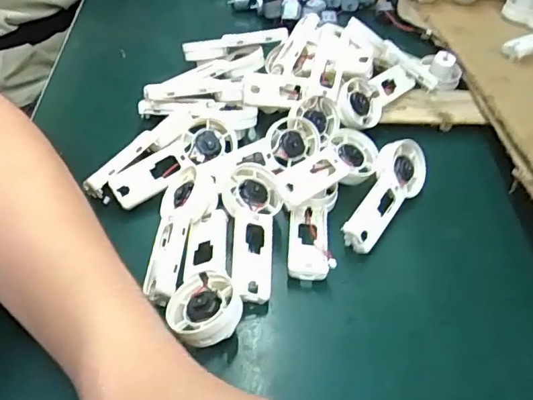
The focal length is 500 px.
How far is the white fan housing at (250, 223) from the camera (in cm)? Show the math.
Edges: (247, 162), (264, 303)
Physical size ≈ 8.8 cm
Size in the image = √((264 - 247)² + (303 - 162)²) = 142 px
Depth = focal length × physical size / size in the image = 500 × 8.8 / 142 = 31.0 cm
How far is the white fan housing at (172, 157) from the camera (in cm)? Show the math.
Edges: (112, 193), (229, 125)
Physical size ≈ 9.3 cm
Size in the image = √((229 - 112)² + (193 - 125)²) = 135 px
Depth = focal length × physical size / size in the image = 500 × 9.3 / 135 = 34.4 cm
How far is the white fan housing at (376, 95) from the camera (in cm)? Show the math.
Edges: (341, 123), (399, 65)
Physical size ≈ 6.7 cm
Size in the image = √((399 - 341)² + (123 - 65)²) = 82 px
Depth = focal length × physical size / size in the image = 500 × 6.7 / 82 = 40.9 cm
